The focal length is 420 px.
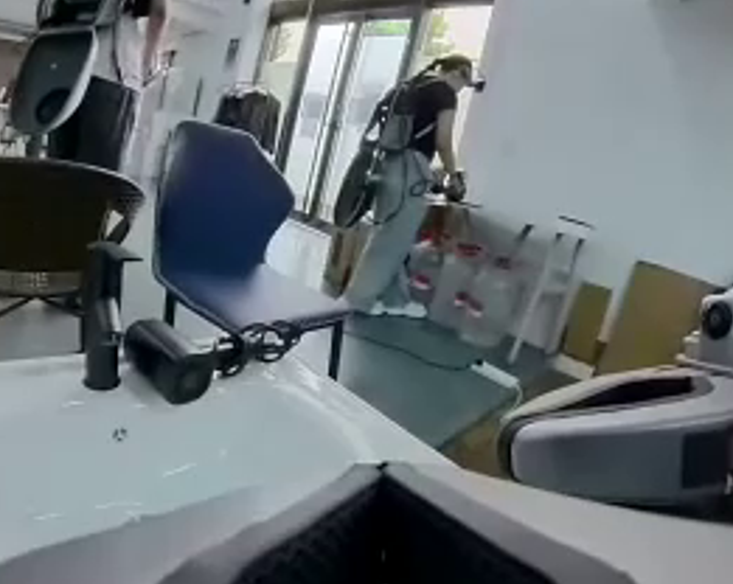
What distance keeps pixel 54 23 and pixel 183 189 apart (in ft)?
3.605

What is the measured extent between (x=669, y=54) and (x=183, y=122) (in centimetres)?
268.1

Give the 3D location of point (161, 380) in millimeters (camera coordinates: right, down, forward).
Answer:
(-244, 110, 481)

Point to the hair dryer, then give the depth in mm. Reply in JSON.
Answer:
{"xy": [169, 357], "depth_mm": 475}

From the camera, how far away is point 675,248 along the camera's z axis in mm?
2128

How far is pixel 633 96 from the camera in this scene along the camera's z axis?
2.161m

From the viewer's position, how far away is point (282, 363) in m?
0.654

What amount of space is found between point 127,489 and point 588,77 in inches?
117.85

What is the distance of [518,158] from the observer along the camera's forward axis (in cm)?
268.8

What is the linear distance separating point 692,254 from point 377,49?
11.015 ft

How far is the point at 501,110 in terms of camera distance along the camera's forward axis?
2724 millimetres

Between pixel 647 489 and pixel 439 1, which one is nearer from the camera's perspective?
pixel 647 489

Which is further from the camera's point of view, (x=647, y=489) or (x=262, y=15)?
(x=262, y=15)

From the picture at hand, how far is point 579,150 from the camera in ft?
7.941

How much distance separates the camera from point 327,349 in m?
1.881

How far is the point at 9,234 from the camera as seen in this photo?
74.0cm

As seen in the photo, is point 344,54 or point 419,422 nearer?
point 419,422

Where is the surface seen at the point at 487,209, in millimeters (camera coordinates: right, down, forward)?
(838, -566, 2830)
